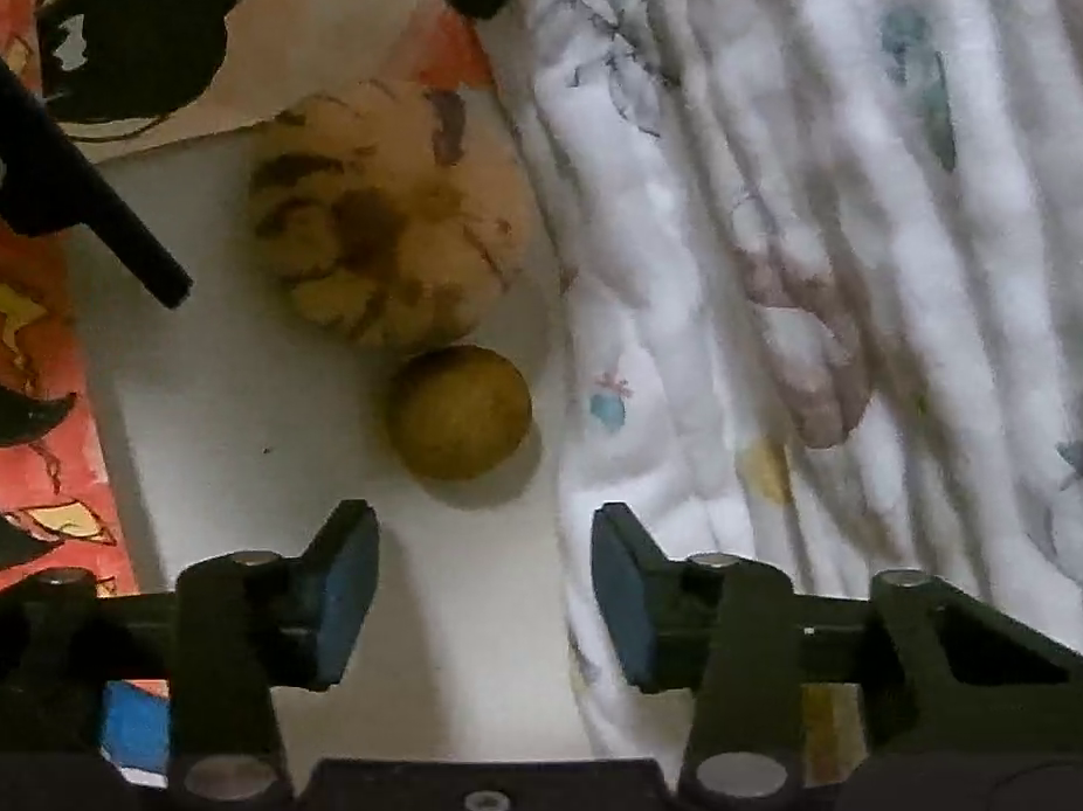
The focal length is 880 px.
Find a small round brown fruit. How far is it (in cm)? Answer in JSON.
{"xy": [454, 403], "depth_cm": 16.7}
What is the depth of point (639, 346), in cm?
17.5
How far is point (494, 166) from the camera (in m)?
0.148
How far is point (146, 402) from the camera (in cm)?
15.6
